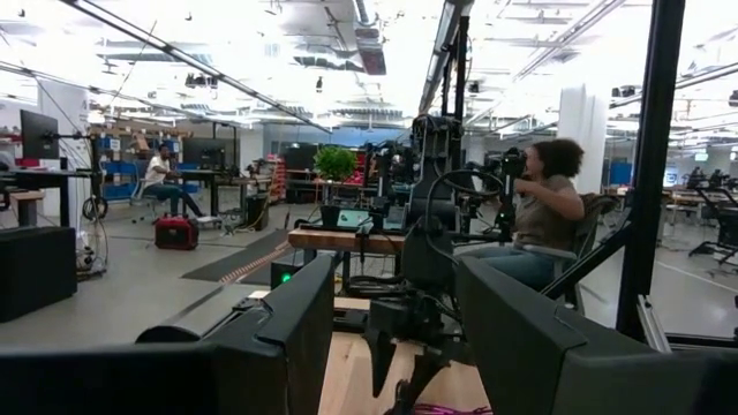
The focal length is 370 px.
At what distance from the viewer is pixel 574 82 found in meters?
4.519

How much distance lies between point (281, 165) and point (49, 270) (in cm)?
315.6

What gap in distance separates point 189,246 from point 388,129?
10.076 ft

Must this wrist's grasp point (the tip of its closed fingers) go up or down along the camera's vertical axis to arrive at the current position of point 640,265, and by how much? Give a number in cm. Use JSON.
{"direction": "down", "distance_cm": 7.7}

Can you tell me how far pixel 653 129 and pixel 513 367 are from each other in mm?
718

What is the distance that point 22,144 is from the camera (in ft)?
10.464

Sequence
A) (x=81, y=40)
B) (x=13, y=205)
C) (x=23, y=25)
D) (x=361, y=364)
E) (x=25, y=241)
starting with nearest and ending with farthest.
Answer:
(x=361, y=364), (x=25, y=241), (x=13, y=205), (x=23, y=25), (x=81, y=40)

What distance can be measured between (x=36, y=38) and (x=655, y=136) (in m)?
6.028

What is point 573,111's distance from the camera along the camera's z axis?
456.1cm

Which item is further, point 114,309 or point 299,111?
point 299,111

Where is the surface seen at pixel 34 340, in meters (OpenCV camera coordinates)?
(-2.029, 0.785, 2.220)

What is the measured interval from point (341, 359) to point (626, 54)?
5.105 metres

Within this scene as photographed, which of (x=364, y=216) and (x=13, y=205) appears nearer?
(x=364, y=216)

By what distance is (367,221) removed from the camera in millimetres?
1922

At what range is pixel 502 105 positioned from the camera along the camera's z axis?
199.37 inches

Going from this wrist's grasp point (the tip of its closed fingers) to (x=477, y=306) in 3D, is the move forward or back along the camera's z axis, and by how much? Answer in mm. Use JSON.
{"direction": "back", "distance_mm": 19}

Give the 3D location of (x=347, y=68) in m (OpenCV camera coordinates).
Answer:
(-0.333, -1.984, 5.219)

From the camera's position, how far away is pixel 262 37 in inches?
184.55

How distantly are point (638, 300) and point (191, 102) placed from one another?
19.490 ft

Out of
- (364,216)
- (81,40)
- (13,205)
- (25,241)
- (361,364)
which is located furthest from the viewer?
(81,40)

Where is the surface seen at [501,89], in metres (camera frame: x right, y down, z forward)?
(1.756, -1.638, 5.038)

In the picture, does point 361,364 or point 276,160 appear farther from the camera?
point 276,160

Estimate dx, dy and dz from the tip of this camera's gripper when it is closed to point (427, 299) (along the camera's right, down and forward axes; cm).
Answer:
(6.1, 9.4, 36.4)

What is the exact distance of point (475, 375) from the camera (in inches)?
22.60

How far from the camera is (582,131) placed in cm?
451.3

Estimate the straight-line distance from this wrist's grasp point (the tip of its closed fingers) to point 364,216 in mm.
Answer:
1923

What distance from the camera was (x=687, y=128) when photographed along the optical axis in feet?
14.906
